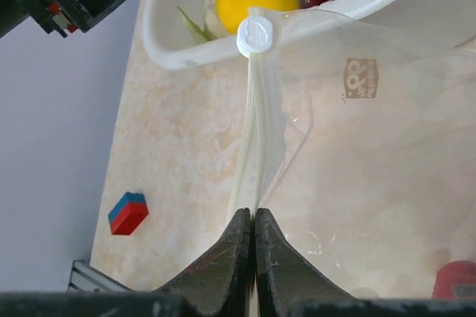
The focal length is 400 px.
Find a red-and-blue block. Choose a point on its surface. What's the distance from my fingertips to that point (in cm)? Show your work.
Where the fingertips would meet: at (254, 216), depth: about 14.9 cm
Red-and-blue block: at (127, 212), depth: about 60.7 cm
Forward = object depth - fingertip depth = 60.7 - 14.9 = 45.8 cm
Right of the fingertips: about -20.6 cm
Down from the fingertips: about 5.8 cm
Straight-line distance = sqrt(forward^2 + right^2 + down^2) = sqrt(45.8^2 + (-20.6)^2 + 5.8^2) = 50.6 cm
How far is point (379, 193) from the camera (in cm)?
33.1
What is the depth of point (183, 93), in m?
0.607
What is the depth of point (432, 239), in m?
0.305
